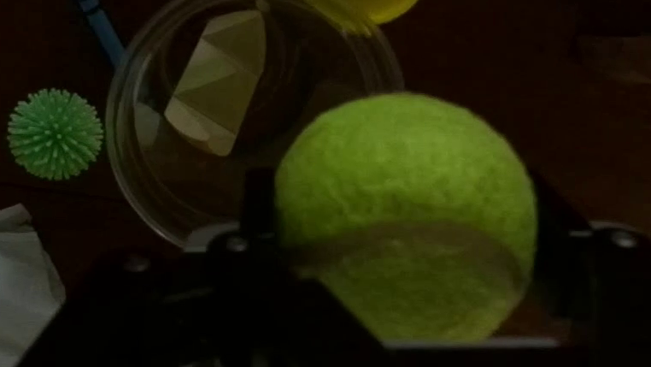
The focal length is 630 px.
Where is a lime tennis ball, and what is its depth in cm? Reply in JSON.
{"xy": [405, 197], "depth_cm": 12.9}
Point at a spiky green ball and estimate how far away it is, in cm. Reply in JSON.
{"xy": [55, 128], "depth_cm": 27.1}
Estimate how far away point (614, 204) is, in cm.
37.8
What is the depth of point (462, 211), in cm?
12.9
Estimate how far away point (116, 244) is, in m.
0.32
